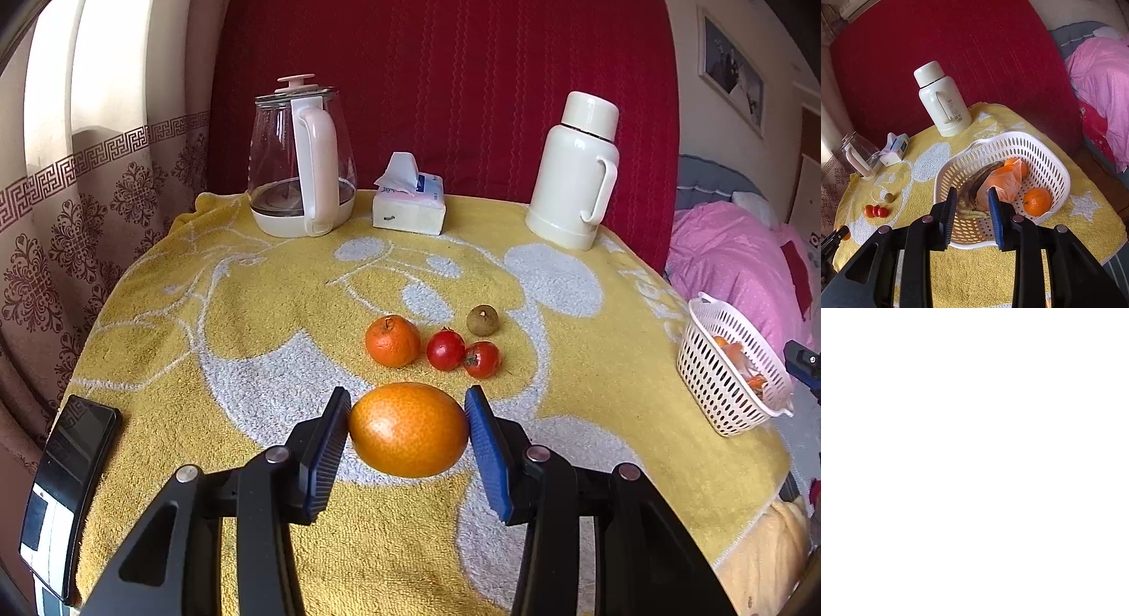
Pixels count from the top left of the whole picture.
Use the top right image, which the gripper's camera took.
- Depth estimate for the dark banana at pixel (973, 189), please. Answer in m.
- approximately 0.215 metres
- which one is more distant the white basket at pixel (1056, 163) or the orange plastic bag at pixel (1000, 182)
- the orange plastic bag
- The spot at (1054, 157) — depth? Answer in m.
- approximately 0.159 metres
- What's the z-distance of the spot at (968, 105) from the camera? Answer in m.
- approximately 0.926 metres
